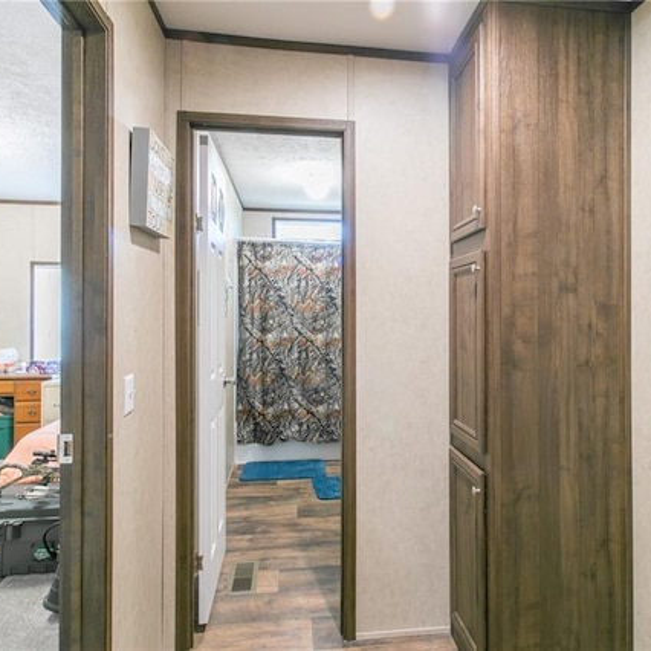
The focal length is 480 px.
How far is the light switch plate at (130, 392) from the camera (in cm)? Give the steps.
Edge pixels: (129, 374), (129, 414)
Physical size ≈ 12.7 cm
Size in pixels = 414 − 374 = 40 px
Distance from the camera = focal length × physical size ÷ size in pixels = 480 × 12.7 ÷ 40 = 152.4 cm
